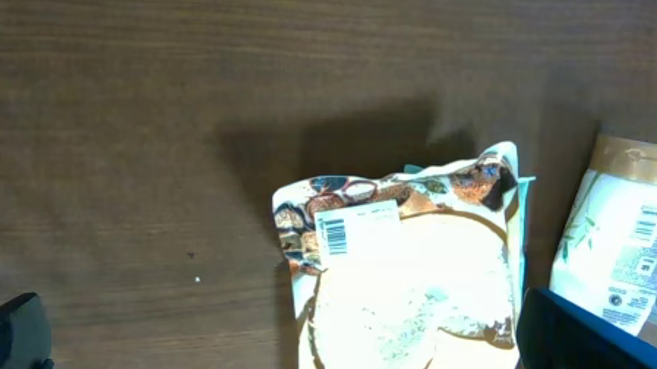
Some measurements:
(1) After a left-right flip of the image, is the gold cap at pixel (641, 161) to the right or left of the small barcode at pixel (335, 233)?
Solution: left
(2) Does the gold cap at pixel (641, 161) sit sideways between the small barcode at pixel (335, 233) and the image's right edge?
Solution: yes
